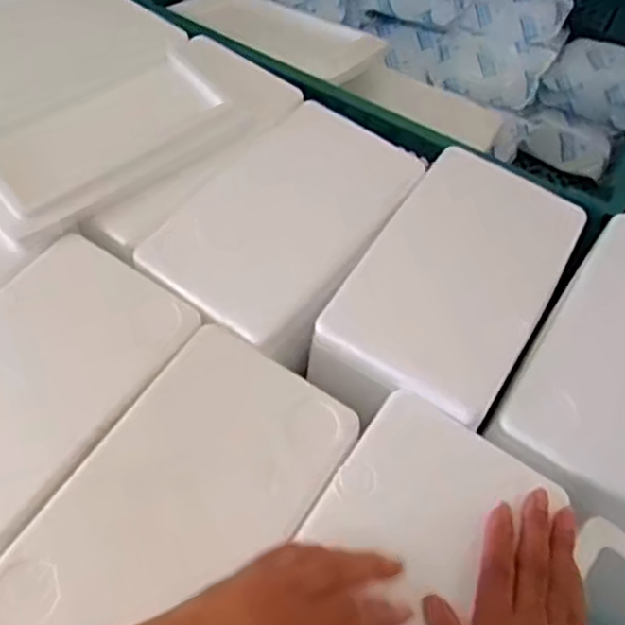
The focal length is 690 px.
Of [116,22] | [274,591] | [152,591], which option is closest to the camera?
[274,591]

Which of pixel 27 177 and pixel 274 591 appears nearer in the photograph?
pixel 274 591

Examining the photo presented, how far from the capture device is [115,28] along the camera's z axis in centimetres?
70.8

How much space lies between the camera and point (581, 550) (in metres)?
0.49

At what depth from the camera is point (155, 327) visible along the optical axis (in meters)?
0.54

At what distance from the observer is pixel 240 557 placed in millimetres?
453

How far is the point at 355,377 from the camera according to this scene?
1.770 feet

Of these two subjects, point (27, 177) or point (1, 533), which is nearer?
point (1, 533)

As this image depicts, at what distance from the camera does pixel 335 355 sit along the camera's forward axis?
1.785 feet

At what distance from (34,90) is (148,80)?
0.11 meters

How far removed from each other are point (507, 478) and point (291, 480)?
0.504ft

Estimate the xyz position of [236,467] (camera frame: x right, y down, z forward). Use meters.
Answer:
(-0.053, 0.108, 0.487)

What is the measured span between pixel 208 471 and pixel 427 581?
6.42 inches

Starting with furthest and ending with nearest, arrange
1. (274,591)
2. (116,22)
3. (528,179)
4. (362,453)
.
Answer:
(116,22) → (528,179) → (362,453) → (274,591)

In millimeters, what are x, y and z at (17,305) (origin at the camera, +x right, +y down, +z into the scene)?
(-227, -5, 528)

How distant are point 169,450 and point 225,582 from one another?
124 millimetres

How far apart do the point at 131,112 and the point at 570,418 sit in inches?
19.25

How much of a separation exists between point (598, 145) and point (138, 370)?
0.65 metres

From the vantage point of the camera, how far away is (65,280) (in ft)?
1.79

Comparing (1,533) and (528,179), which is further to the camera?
(528,179)

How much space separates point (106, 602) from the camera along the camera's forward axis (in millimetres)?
437

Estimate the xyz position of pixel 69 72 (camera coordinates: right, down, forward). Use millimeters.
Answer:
(-245, -242, 680)

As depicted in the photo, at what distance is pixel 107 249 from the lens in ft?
1.88
